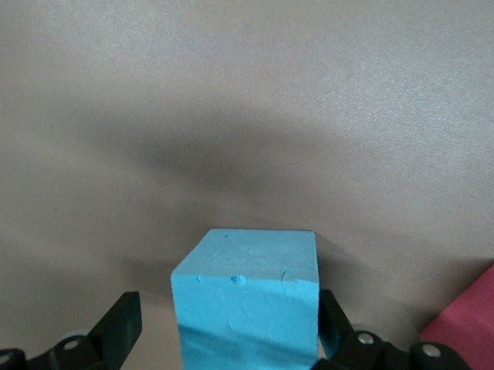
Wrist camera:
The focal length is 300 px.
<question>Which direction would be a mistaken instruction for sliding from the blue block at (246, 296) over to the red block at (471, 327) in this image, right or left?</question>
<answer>Left.</answer>
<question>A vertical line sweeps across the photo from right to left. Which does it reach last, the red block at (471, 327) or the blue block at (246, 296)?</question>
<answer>The blue block.</answer>
